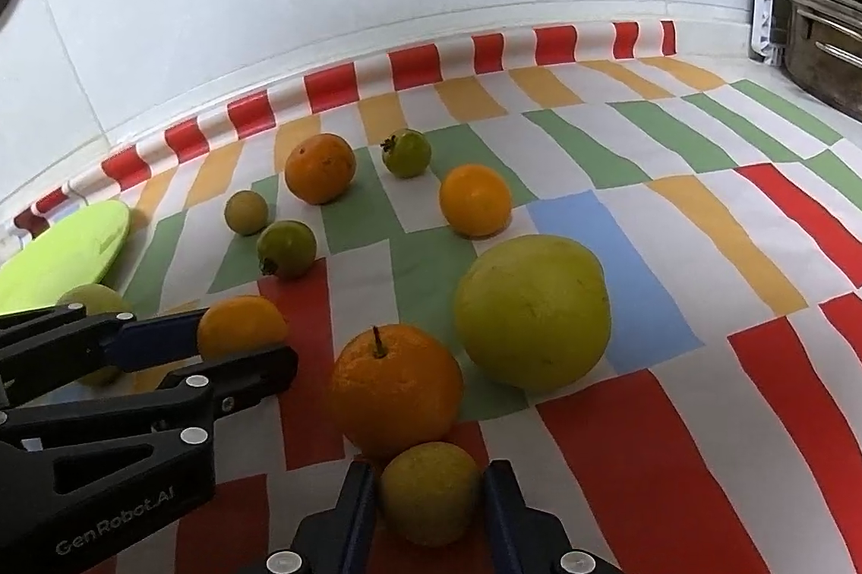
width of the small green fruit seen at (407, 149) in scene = 3 centimeters.
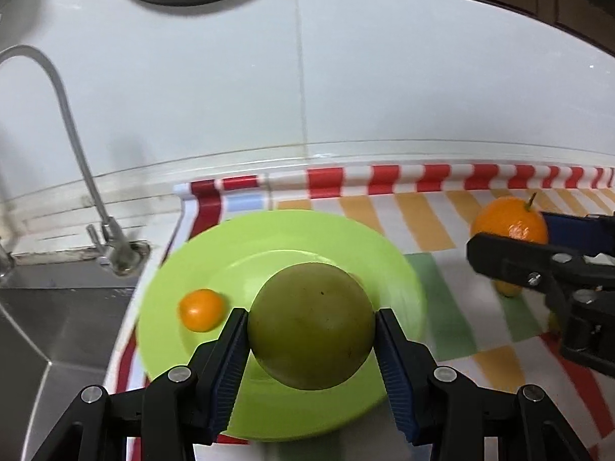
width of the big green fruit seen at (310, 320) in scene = 4 centimeters.
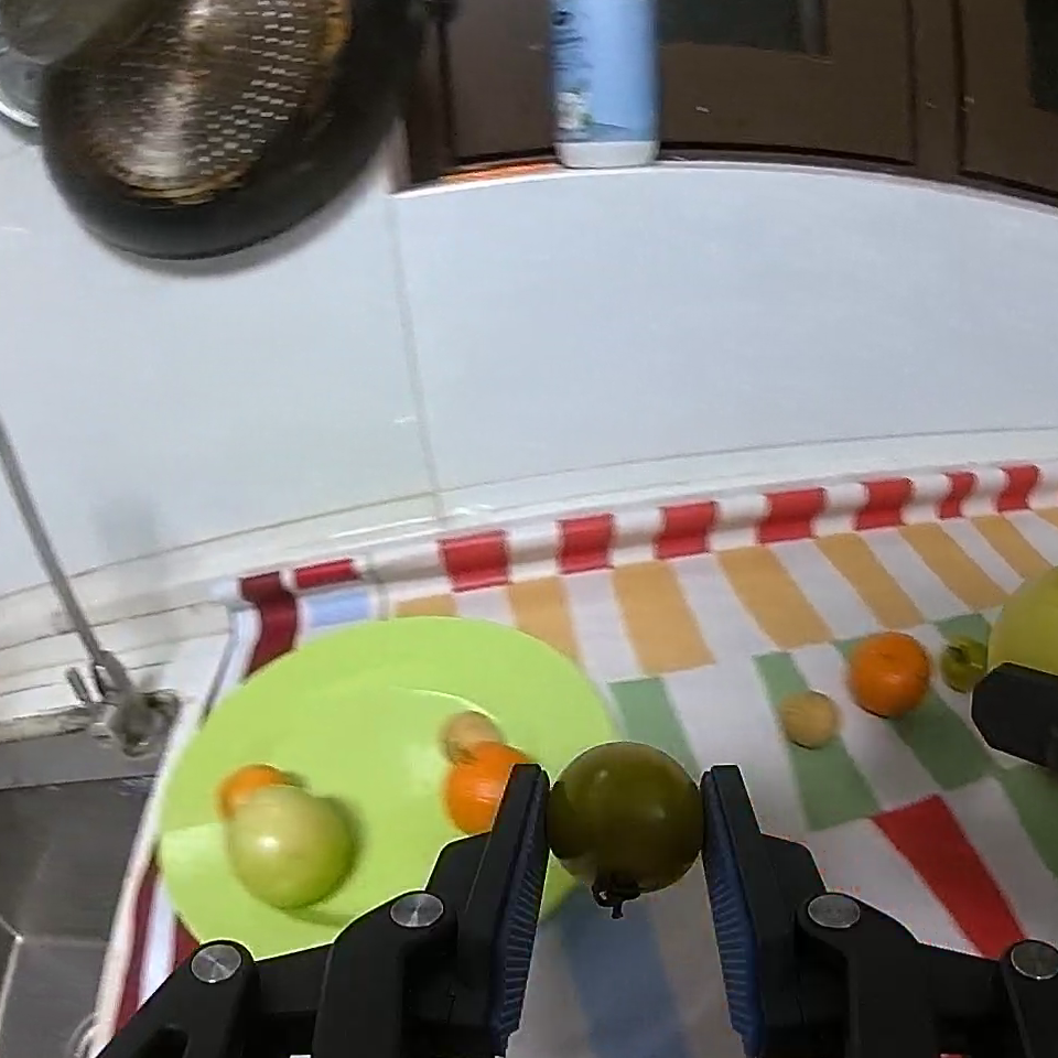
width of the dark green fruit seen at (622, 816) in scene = 3 centimeters.
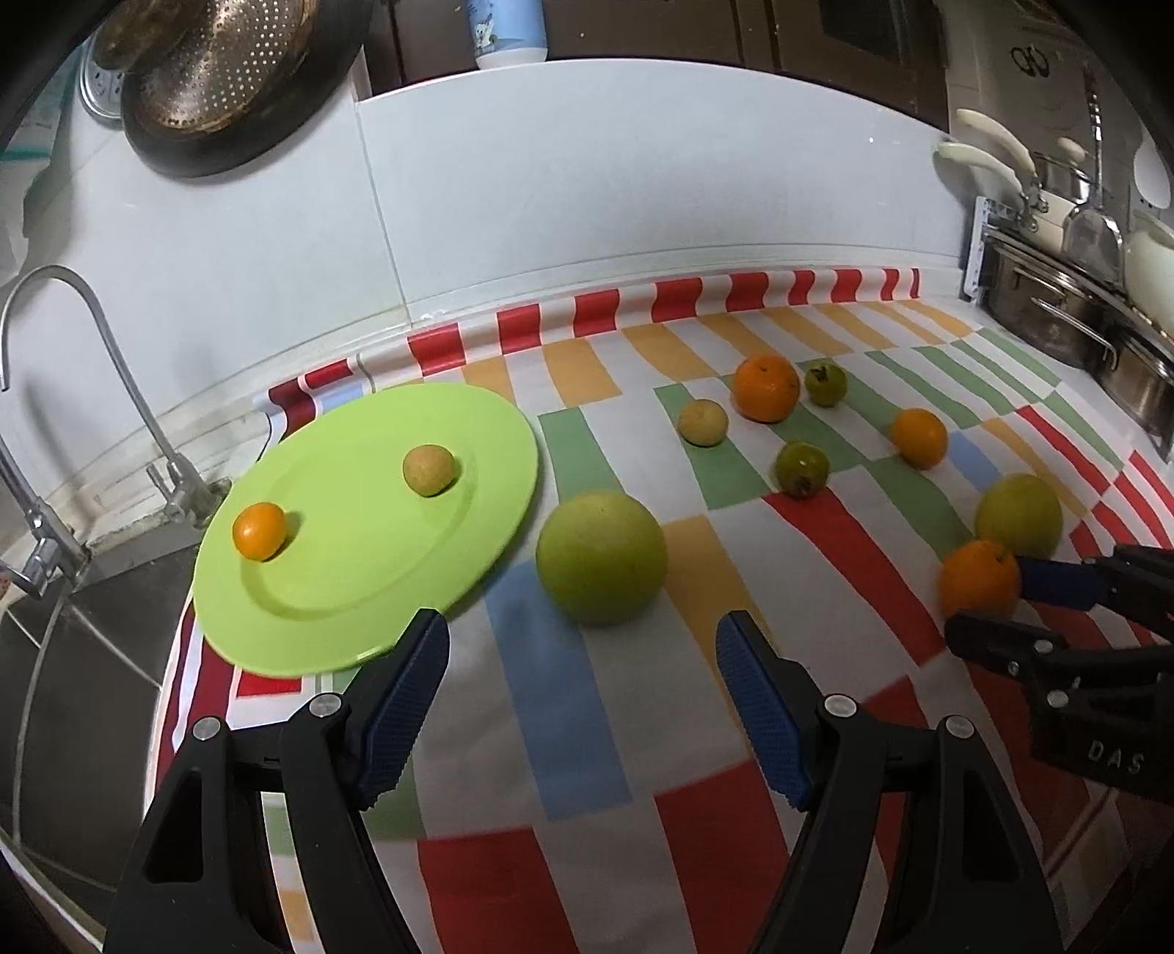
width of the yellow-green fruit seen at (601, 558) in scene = 5 centimeters.
